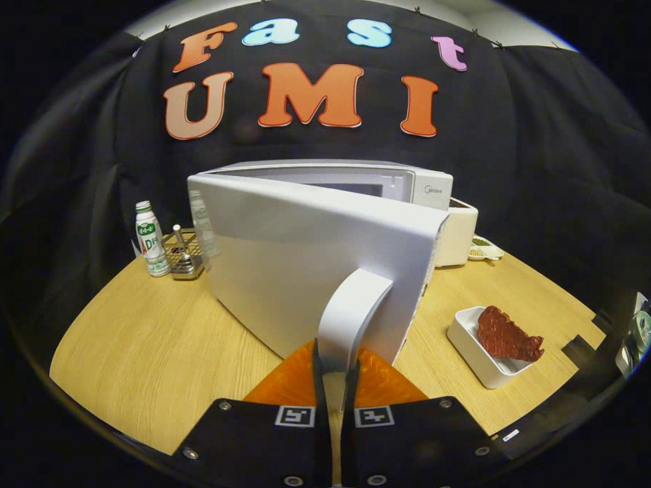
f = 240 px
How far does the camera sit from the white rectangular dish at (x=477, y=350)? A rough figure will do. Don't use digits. Twenty-three centimetres
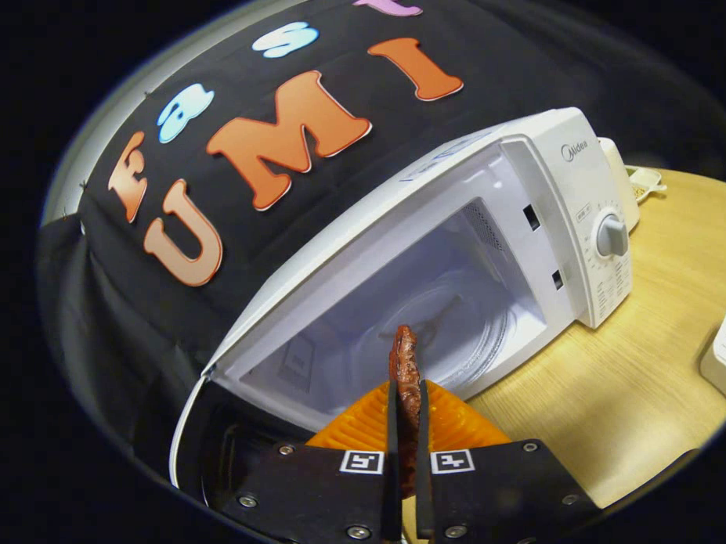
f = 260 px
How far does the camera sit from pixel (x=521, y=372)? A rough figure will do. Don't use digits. Twenty-four centimetres
